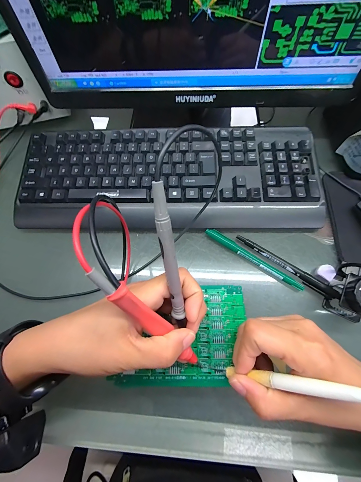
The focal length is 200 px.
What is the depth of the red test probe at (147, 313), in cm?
15.4
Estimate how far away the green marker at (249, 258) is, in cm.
27.0
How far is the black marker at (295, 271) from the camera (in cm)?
26.5
